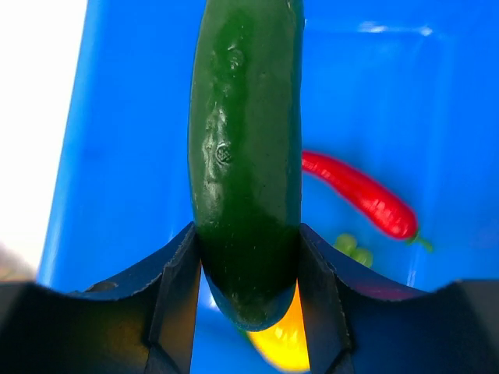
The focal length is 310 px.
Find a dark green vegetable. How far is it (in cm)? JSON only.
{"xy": [245, 140], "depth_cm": 10.8}
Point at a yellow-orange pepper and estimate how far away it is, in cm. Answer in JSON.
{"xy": [284, 343], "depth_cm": 23.5}
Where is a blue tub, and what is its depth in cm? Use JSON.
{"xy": [110, 156], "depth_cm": 24.7}
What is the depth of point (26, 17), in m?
0.398
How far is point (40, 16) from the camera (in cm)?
39.2
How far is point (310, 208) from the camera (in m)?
0.290
